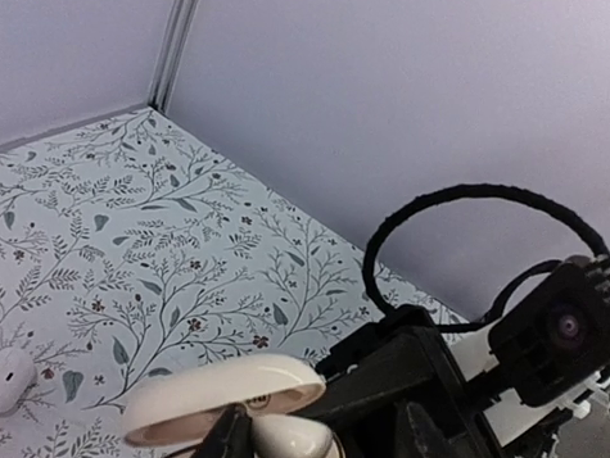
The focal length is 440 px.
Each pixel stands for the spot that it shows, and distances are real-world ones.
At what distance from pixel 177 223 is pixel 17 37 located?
0.34 meters

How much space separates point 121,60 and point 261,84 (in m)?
0.25

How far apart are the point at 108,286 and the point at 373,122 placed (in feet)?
1.45

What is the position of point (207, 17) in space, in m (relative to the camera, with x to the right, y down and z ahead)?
(-0.179, -0.377, 0.711)

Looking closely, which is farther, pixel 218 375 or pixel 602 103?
pixel 602 103

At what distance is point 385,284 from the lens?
64.3cm

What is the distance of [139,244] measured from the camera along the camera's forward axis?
0.51 meters

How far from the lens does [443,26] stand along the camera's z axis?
0.55 m

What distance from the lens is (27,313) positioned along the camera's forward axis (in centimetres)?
37.7

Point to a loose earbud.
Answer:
(5, 380)

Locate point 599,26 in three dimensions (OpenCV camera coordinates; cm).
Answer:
(38.8, -26.3, 44.3)

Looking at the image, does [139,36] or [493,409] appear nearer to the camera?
[493,409]

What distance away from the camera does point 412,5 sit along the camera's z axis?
0.55m

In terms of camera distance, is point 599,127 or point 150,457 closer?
point 150,457

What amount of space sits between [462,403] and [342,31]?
58.9 centimetres

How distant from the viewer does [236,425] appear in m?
0.09

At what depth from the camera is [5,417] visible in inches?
11.59

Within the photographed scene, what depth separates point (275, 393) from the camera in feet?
0.32

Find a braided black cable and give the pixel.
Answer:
(480,191)
